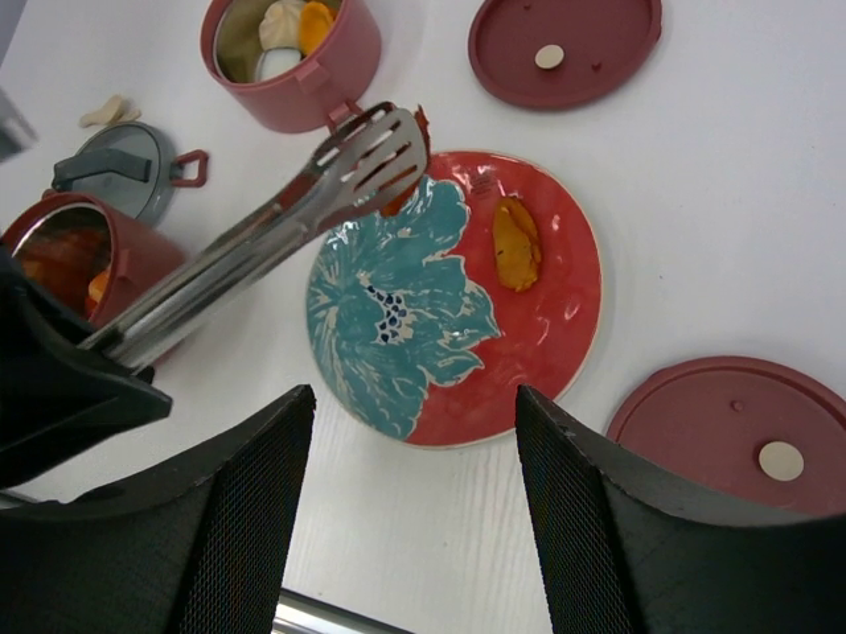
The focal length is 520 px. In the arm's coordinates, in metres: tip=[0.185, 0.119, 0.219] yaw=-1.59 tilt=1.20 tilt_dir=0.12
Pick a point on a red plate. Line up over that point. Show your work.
Red plate: at (547, 322)
Where the gripper would land: (518, 442)
Gap right in the image ≈ 0.026 m
Gap up in the image ≈ 0.075 m
Image right, in the arm's axes = (cos(yaw), sin(yaw)) = (cos(-1.59), sin(-1.59)) = (-0.019, -1.000)
Image up, in the arm's axes = (-sin(yaw), cos(yaw)) = (1.000, -0.019)
Move = gap right * image right + gap up * image up = 0.026 * (-0.019, -1.000) + 0.075 * (1.000, -0.019) = (0.075, -0.027) m
New position = tip + move = (0.185, 0.119) + (0.075, -0.027) = (0.260, 0.092) m
Distance to move = sqrt(0.075^2 + (-0.027)^2) = 0.080 m
Lined up before the move (within 0.02 m)? 0.080 >= 0.02, so no
